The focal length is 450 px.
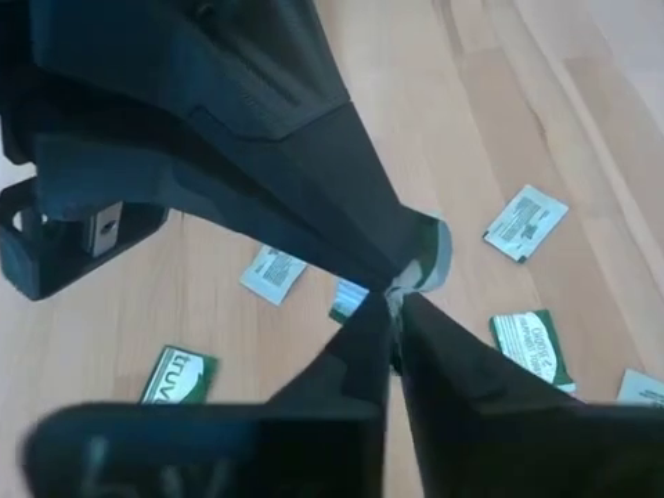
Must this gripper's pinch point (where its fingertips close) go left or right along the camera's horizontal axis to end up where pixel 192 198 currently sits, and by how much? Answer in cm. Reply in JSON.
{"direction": "left", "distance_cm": 4.5}

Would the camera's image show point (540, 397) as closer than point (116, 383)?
Yes

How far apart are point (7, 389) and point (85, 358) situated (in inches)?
1.98

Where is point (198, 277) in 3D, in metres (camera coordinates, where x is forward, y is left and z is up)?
(0.321, 0.094, -0.020)

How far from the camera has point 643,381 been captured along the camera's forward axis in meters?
0.267

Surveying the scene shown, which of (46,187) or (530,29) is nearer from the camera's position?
(46,187)

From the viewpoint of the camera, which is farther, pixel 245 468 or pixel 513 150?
pixel 513 150

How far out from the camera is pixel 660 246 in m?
0.305

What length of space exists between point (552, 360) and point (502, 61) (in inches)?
10.56

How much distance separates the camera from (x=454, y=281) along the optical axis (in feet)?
1.003

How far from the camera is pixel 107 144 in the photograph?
0.316 feet

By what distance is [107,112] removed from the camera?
0.096 metres

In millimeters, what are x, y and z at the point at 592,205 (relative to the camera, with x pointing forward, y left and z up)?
(324, -193, 32)

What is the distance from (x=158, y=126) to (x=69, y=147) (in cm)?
2.0

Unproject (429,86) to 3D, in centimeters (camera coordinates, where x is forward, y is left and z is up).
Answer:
(38.9, -8.6, 14.2)

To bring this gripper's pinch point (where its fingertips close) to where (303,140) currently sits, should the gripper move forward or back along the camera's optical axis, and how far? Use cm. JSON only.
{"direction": "back", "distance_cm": 2.0}

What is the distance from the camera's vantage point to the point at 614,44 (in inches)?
15.63

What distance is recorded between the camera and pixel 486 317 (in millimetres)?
293

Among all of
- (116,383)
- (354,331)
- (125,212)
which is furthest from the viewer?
(116,383)

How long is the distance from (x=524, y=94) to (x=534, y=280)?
17.3 centimetres

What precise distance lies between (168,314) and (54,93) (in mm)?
232

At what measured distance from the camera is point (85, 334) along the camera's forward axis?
0.307 m

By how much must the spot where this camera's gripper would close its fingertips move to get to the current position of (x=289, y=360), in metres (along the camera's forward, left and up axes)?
(0.181, 0.041, -0.053)

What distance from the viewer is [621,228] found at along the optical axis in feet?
1.029

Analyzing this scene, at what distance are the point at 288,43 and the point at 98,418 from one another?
0.278ft

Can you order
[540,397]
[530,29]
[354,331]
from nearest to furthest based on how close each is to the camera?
[540,397], [354,331], [530,29]

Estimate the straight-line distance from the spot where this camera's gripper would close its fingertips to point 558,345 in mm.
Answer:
218
